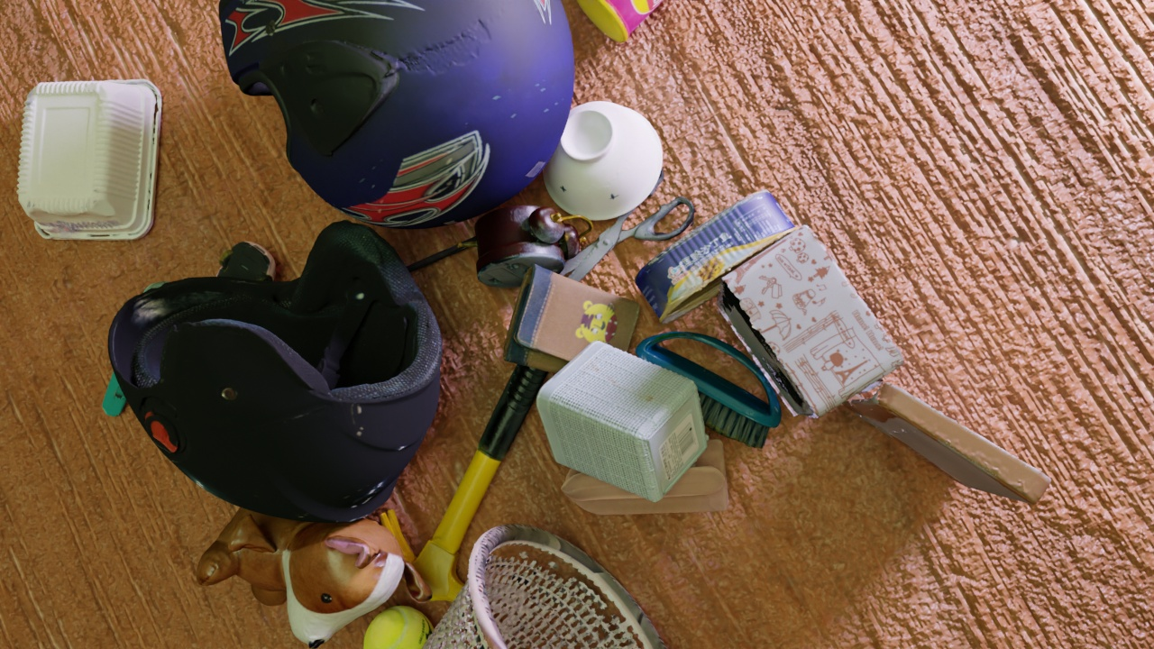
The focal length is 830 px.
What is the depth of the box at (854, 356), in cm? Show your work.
Edge pixels: (780, 238), (1034, 503)
Actual size across the view: about 29.7 cm
Size in pixels = sqrt((1034 - 780)^2 + (503 - 238)^2) = 367 px
Distance from the camera = focal length * actual size / size in pixels = 830 * 29.7 / 367 = 67.2 cm
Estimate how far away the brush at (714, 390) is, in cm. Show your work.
Edge pixels: (653, 335), (763, 445)
Actual size across the view: about 13.9 cm
Size in pixels = sqrt((763 - 653)^2 + (445 - 335)^2) = 156 px
Distance from the camera = focal length * actual size / size in pixels = 830 * 13.9 / 156 = 74.0 cm
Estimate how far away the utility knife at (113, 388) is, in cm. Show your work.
Edge pixels: (152, 283), (110, 416)
Actual size across the view: about 14.4 cm
Size in pixels = sqrt((152 - 110)^2 + (416 - 283)^2) = 139 px
Distance from the camera = focal length * actual size / size in pixels = 830 * 14.4 / 139 = 86.0 cm
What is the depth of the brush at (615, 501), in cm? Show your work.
Edge pixels: (561, 490), (726, 472)
Actual size across the view: about 14.8 cm
Size in pixels = sqrt((726 - 561)^2 + (490 - 472)^2) = 166 px
Distance from the camera = focal length * actual size / size in pixels = 830 * 14.8 / 166 = 74.0 cm
